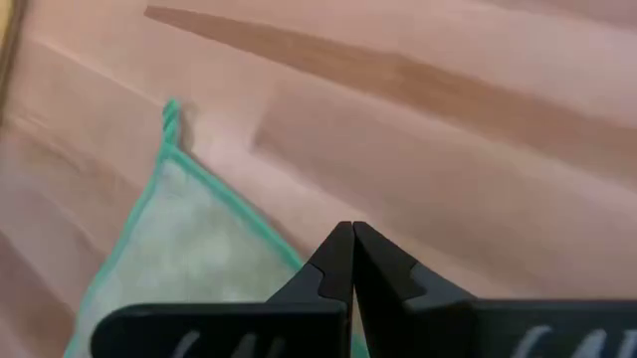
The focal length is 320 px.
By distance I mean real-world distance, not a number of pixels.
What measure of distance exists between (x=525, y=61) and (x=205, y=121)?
140mm

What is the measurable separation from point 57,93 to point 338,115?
0.708 feet

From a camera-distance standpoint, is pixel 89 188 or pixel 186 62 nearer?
pixel 186 62

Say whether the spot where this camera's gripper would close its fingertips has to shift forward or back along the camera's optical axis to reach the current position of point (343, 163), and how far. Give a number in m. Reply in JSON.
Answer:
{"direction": "forward", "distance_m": 0.021}

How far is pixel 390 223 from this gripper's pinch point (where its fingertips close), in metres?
0.018

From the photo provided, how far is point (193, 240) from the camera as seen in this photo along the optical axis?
0.158m

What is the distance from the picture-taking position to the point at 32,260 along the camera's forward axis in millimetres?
214

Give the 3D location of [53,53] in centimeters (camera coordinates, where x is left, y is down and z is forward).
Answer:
(19.7, -9.2, 23.2)

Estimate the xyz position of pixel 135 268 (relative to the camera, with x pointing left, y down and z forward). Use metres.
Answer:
(0.102, 0.048, 0.173)

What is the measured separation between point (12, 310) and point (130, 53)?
19.0 centimetres

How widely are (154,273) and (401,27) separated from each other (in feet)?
0.545

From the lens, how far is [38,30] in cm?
24.4

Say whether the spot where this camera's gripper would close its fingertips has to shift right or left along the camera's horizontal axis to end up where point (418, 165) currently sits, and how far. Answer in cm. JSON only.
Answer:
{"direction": "right", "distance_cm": 2.4}

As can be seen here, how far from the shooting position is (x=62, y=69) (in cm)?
22.4

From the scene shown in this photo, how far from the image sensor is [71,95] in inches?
8.50

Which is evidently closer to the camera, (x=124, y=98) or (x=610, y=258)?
(x=610, y=258)

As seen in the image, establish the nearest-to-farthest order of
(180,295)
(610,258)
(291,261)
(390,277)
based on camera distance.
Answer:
(390,277)
(610,258)
(291,261)
(180,295)

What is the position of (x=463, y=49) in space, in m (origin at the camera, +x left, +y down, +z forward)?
(-0.051, -0.047, 0.117)

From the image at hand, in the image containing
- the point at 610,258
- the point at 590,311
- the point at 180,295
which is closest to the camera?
the point at 590,311

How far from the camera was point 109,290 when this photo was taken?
0.179m

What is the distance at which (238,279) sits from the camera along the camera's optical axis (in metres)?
0.145

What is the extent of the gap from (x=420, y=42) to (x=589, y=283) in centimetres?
9.8

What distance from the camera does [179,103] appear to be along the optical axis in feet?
0.566

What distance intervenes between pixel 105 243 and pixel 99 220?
0.015 meters

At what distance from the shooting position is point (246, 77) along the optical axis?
0.156m

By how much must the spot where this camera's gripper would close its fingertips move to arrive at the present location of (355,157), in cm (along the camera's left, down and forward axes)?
(-0.2, -2.7, 2.0)
